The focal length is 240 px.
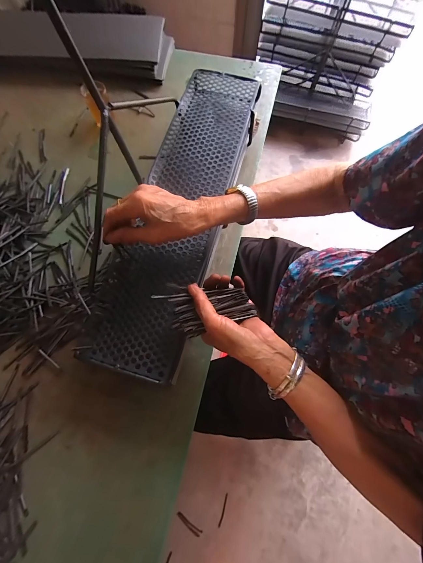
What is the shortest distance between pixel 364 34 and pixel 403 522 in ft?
5.532

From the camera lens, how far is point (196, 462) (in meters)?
0.882

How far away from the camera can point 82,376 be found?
0.417m

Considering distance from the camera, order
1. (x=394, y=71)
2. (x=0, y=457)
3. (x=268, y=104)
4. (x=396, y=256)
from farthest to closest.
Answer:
(x=394, y=71) → (x=268, y=104) → (x=0, y=457) → (x=396, y=256)

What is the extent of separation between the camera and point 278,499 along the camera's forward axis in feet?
2.870

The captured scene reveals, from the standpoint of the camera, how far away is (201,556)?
2.597ft

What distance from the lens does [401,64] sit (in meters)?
1.178

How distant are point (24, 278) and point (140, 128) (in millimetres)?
449

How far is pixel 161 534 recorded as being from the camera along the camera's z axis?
351 millimetres

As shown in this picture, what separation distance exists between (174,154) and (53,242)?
300 mm

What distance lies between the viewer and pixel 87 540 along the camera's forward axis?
34.8 centimetres

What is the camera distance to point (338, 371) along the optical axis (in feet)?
0.986

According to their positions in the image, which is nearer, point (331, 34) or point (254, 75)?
point (254, 75)

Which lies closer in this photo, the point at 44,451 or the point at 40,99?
the point at 44,451

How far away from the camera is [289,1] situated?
44.49 inches

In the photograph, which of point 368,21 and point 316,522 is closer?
point 316,522

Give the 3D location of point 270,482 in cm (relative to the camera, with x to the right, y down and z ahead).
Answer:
(21.0, 71.8, 86.9)

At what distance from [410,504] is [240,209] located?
36.6cm

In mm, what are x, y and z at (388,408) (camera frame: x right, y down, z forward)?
(167, 120, 230)

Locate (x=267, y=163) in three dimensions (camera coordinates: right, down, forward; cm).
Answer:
(30.5, -64.4, 133.0)

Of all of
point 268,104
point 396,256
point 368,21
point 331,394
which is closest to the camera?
point 396,256

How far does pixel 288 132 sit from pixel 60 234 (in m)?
1.341

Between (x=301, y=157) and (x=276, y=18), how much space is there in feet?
2.126
